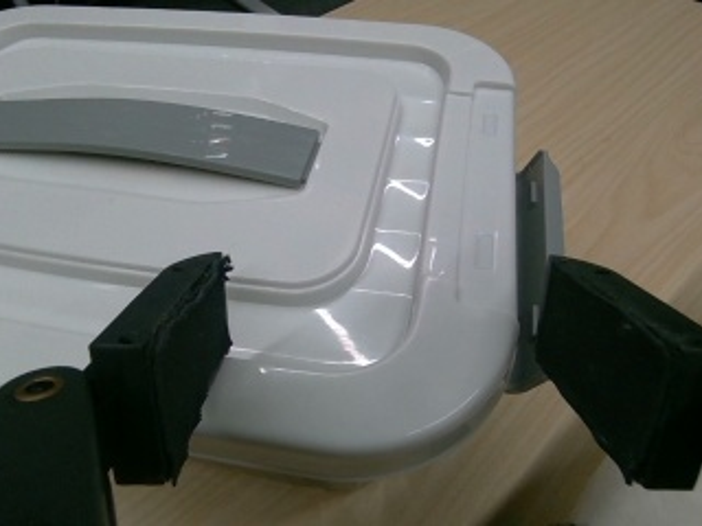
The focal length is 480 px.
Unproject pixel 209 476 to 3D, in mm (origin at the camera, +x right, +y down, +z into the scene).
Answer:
(-64, 97, 214)

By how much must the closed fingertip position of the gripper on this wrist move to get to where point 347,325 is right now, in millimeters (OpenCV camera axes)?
(-8, 8, 2)

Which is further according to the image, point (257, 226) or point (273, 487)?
point (273, 487)

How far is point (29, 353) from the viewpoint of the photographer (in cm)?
9.3

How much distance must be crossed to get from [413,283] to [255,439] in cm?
5.4

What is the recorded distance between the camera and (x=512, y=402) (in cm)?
23.2

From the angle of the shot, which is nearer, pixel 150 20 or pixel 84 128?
pixel 84 128

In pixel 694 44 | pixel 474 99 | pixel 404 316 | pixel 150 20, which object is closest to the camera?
pixel 404 316

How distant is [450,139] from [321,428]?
0.100 meters

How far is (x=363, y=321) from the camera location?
0.117m

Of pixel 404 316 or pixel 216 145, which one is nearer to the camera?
pixel 404 316

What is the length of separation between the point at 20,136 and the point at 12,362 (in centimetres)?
9.5

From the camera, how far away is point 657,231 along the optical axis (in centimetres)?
29.4

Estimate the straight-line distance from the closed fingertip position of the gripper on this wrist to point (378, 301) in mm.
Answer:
7

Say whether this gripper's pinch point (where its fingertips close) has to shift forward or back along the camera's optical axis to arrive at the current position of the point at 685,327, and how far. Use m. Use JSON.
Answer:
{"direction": "back", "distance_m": 0.042}

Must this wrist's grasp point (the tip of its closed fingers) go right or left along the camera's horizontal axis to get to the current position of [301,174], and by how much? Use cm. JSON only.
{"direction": "left", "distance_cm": 2.2}

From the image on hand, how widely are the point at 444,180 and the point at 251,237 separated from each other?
0.193 feet

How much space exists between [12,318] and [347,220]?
8.2 centimetres

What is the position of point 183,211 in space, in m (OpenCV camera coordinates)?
(-0.048, -0.015, 0.136)

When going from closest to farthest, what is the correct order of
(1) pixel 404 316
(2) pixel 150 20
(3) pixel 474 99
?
(1) pixel 404 316
(3) pixel 474 99
(2) pixel 150 20

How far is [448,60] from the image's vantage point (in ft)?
0.588

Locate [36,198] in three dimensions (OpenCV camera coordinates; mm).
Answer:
(-95, -20, 142)

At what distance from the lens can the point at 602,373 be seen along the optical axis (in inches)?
3.18

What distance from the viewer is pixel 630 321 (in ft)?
0.244

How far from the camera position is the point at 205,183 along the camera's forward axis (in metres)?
0.144

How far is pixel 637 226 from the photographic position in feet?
0.973
